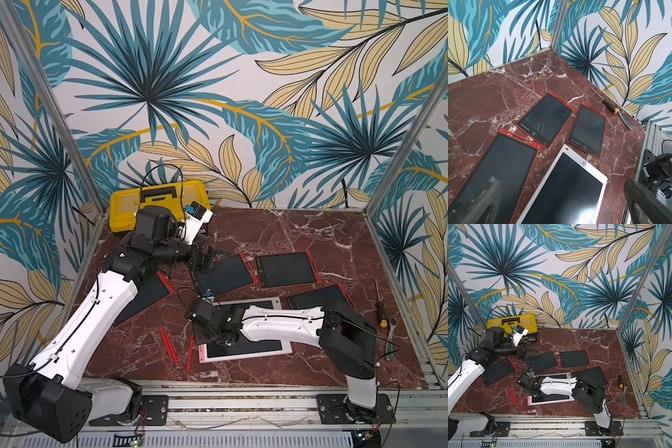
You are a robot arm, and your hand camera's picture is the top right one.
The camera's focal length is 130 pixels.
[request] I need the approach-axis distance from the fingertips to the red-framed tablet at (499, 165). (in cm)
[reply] 19.0 centimeters
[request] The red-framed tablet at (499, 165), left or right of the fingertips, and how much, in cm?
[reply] left by 17.7 centimeters
